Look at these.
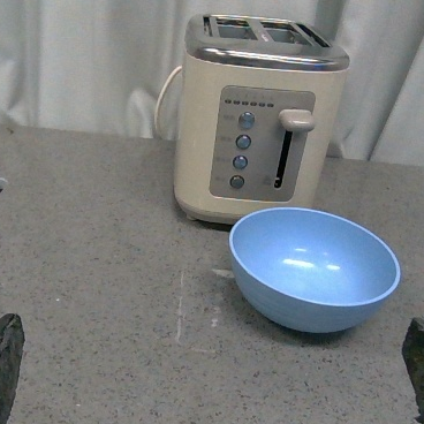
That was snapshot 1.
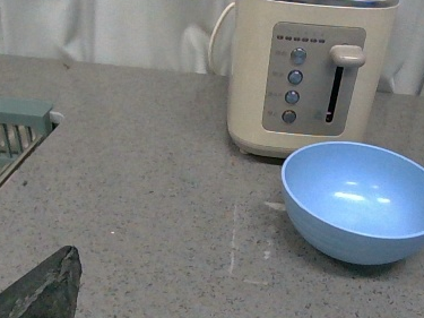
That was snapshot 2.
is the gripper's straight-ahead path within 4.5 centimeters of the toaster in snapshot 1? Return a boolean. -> false
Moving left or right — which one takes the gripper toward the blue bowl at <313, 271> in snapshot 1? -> right
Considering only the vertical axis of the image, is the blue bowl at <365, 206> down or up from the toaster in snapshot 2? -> down
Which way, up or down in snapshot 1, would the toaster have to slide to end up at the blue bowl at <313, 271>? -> down
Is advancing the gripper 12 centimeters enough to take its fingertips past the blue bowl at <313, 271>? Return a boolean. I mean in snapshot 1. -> false
